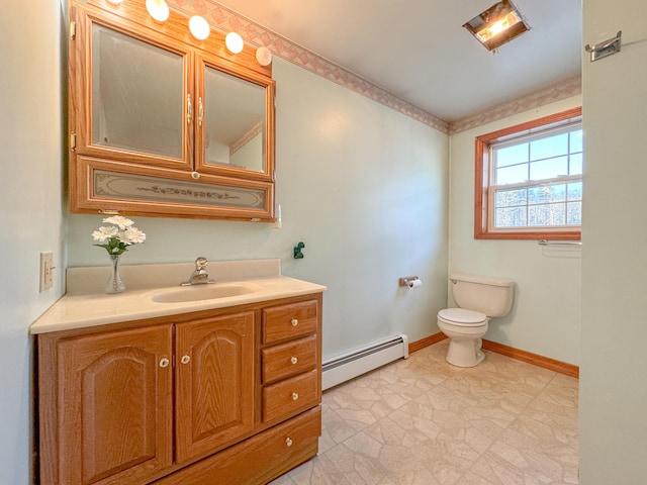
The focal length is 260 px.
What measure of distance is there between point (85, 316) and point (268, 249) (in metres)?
0.96

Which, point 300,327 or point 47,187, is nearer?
point 47,187

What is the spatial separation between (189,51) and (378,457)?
2.24 m

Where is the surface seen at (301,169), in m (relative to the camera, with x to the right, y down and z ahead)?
(-0.15, -0.50, 1.78)

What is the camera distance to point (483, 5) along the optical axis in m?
1.40

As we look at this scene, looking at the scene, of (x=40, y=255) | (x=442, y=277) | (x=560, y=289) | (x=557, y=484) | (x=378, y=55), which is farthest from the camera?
(x=442, y=277)

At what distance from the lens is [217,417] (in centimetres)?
102

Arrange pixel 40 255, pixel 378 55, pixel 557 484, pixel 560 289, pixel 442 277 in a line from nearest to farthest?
pixel 40 255
pixel 557 484
pixel 378 55
pixel 560 289
pixel 442 277

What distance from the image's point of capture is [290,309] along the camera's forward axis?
1.21 meters

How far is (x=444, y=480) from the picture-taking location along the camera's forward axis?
117 cm

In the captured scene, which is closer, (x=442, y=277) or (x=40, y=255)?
(x=40, y=255)

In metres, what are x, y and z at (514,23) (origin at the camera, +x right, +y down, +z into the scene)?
(1.12, -1.28, 1.52)

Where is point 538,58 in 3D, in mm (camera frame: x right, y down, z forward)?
(1505, -1292, 1819)

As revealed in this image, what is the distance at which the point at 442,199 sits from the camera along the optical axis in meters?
2.79

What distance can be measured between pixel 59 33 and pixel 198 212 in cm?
84

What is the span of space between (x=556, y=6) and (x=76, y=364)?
2.65 m

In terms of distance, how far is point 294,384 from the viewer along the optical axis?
122cm

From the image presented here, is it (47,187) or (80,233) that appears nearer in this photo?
(47,187)

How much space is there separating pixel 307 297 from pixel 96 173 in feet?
3.51

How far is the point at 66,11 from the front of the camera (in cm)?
111

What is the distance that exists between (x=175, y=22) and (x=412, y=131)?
1.99 metres

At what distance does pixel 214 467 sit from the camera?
3.33 ft

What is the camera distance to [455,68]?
194cm
